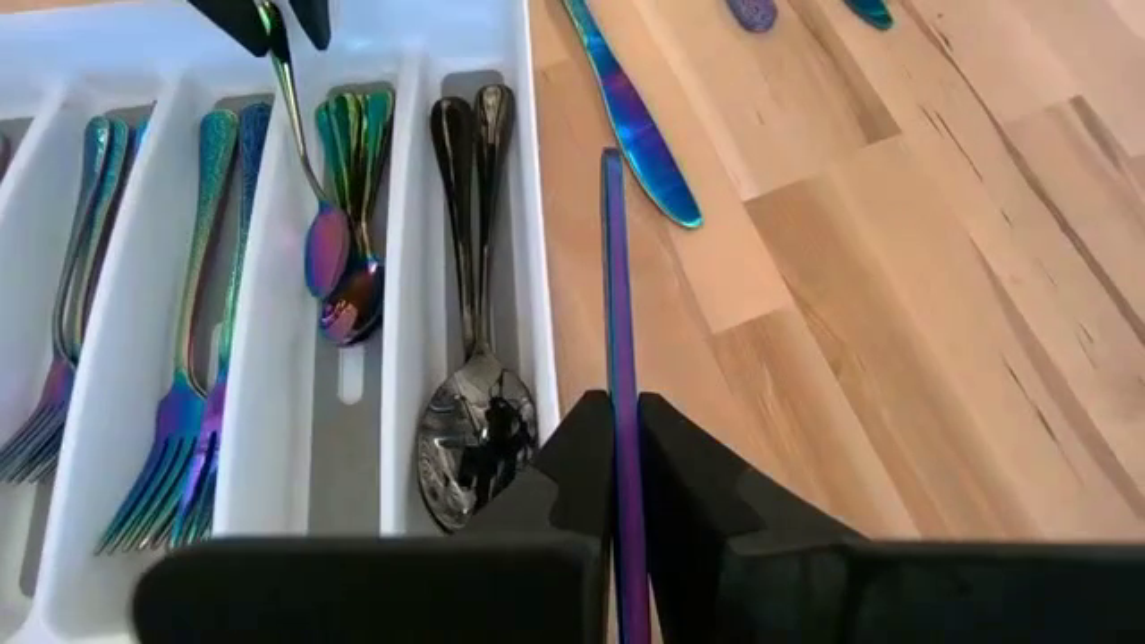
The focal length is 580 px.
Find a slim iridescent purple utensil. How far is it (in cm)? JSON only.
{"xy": [145, 517], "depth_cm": 22.4}
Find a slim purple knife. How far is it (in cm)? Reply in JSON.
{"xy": [627, 435], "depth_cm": 9.0}
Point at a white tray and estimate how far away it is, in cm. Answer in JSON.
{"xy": [97, 59], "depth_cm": 28.1}
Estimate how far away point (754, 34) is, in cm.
29.6
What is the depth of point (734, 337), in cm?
25.3
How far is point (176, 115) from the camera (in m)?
0.279
